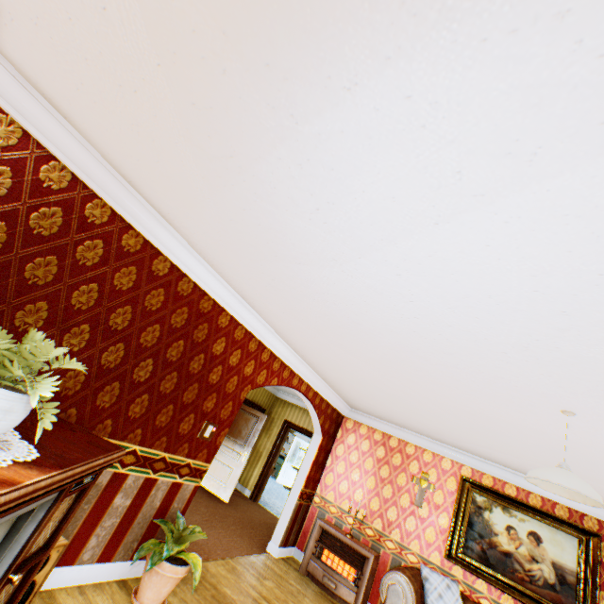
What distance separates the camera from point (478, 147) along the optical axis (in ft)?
3.81

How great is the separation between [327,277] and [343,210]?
81 cm

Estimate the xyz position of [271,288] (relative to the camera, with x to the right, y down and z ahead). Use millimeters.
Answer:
(-325, -145, 3199)

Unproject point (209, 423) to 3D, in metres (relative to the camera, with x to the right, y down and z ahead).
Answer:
(-1.19, 1.57, 3.91)

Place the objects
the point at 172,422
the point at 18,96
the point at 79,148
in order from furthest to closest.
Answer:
the point at 172,422 → the point at 79,148 → the point at 18,96

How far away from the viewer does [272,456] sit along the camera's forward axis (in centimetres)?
948

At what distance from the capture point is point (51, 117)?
2.15 m

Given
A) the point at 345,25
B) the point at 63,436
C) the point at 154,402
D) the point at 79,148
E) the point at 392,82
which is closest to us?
the point at 345,25

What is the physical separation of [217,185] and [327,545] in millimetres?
6670

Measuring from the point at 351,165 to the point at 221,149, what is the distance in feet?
2.64

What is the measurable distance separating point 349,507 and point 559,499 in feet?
11.9

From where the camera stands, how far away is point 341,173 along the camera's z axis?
1.54m

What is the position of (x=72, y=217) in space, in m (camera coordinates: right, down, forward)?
(-1.84, -0.68, 2.42)

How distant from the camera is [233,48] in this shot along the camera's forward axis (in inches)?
49.0

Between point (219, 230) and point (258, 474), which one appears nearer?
point (219, 230)

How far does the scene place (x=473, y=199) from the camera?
135cm

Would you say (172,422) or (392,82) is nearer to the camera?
(392,82)

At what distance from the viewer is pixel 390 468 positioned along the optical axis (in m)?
6.41

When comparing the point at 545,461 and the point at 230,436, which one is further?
the point at 230,436

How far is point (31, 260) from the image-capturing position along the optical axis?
88.8 inches

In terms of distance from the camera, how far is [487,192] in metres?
1.30

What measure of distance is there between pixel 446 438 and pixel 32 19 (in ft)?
23.1

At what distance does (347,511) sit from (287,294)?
5549 millimetres
